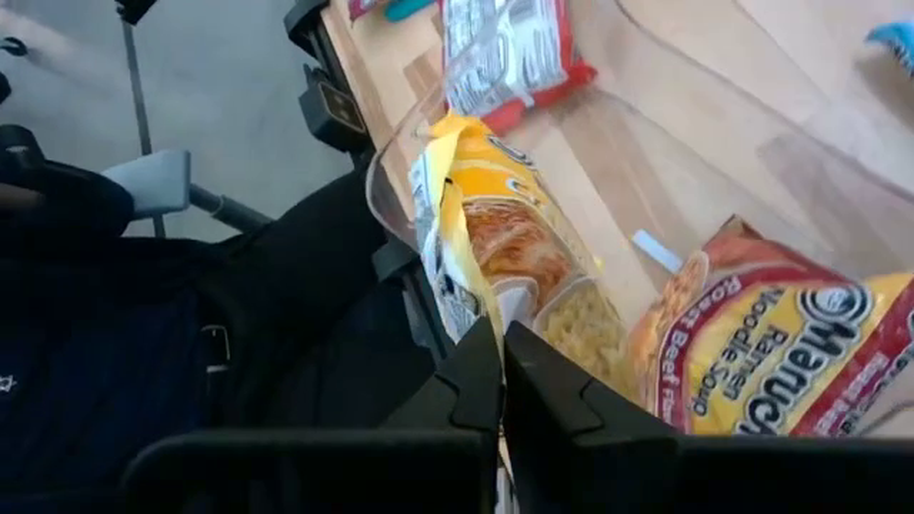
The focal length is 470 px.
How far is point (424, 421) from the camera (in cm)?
6.0
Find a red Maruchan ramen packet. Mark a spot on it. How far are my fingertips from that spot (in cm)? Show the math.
Where the fingertips would meet: pixel (501, 339), depth ≈ 10.9 cm
Red Maruchan ramen packet: pixel (524, 69), depth ≈ 31.8 cm
Forward = object depth − fingertip depth = 31.8 − 10.9 = 20.9 cm
Right of the fingertips ≈ 3.6 cm
Down from the fingertips ≈ -15.0 cm
Distance = √(forward² + right² + down²) = √(20.9² + 3.6² + (-15.0)²) = 26.0 cm
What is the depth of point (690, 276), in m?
0.248
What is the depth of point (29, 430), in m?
0.508
